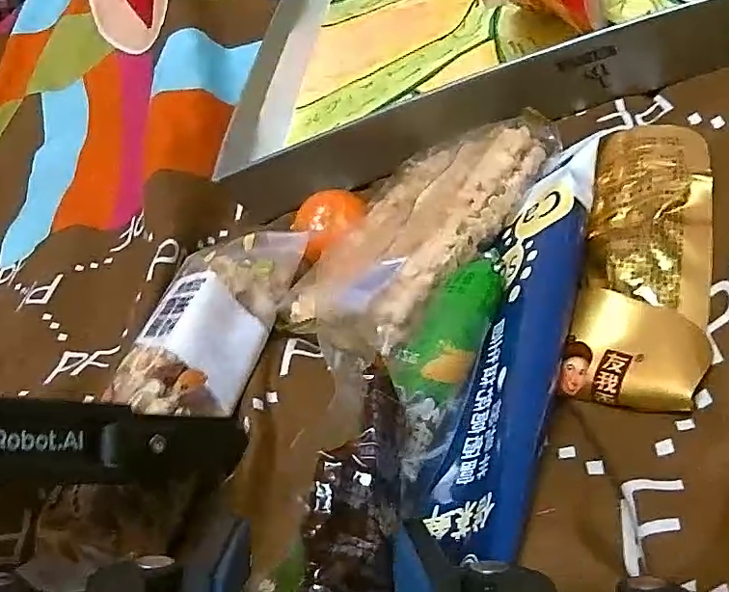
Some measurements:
Question: camera distance: the spot at pixel (x=46, y=119) less than the spot at pixel (x=433, y=590)? (Y/N)
Answer: N

Question: What's the range from the camera to the spot at pixel (x=645, y=312)? (in cm)
Answer: roughly 17.5 cm

Question: Between the spot at pixel (x=46, y=119) and the spot at pixel (x=526, y=524), how far is it? (in cm)
Answer: roughly 51.0 cm

Question: how about the spot at pixel (x=526, y=524), is it farther than 30 cm from the camera
(Y/N)
Answer: N

Question: between the spot at pixel (x=499, y=461) and the spot at pixel (x=686, y=153) which is further from camera
Answer: the spot at pixel (x=686, y=153)

Question: please estimate depth for the spot at pixel (x=300, y=385)
(in cm)
Answer: roughly 22.9 cm

